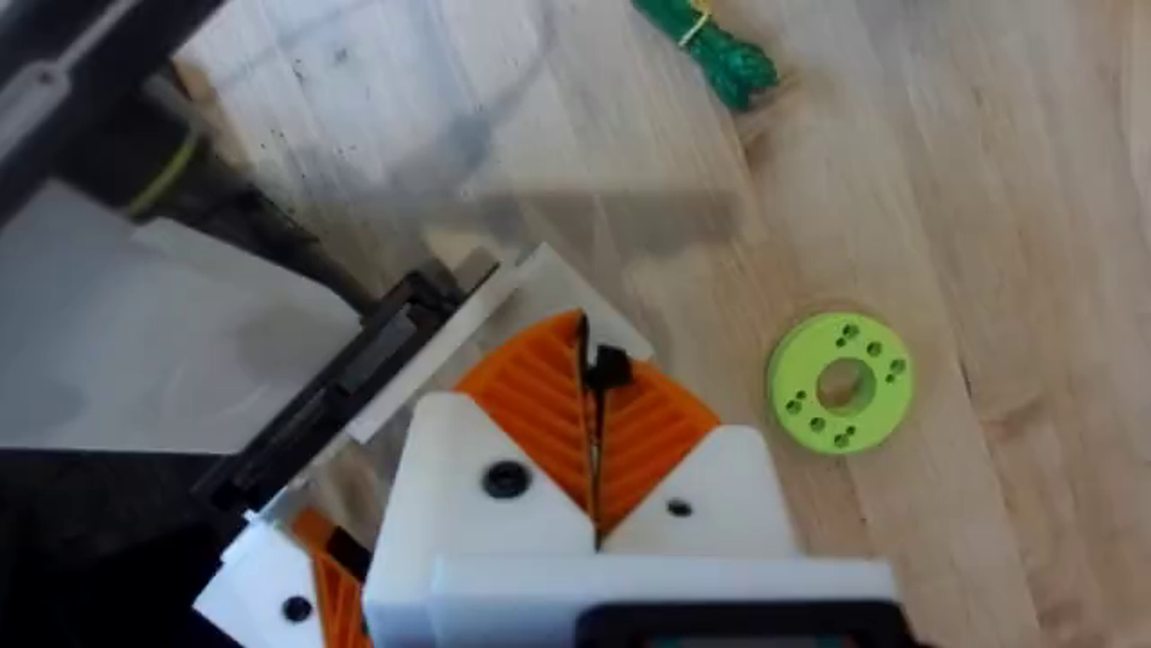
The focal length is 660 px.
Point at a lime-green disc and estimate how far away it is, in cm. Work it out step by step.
Position in the image: (840, 423)
Endpoints: (767, 384), (912, 384)
Span in the image = 912 - 767 = 145 px
Actual span: about 9.1 cm
Depth = focal length * actual span / span in the image = 660 * 9.1 / 145 = 41.4 cm
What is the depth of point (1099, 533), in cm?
45.1
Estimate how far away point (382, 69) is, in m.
0.378
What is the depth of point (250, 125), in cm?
37.8
